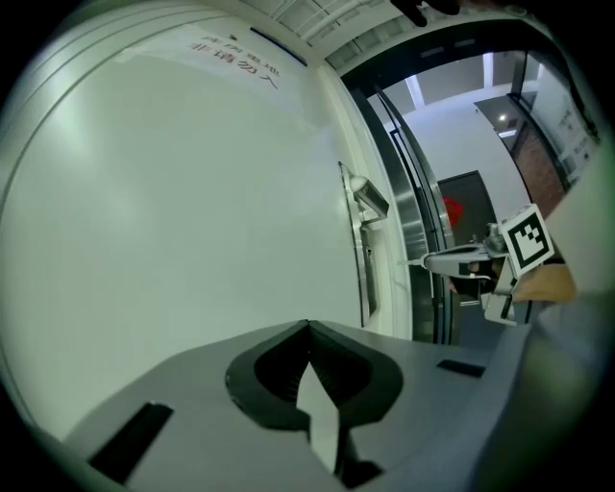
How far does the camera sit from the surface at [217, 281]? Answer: 3.9 inches.
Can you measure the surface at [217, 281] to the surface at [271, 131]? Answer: 7.8 inches.
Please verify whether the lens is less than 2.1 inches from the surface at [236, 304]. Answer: No.
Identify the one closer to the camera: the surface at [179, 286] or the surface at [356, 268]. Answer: The surface at [179, 286].
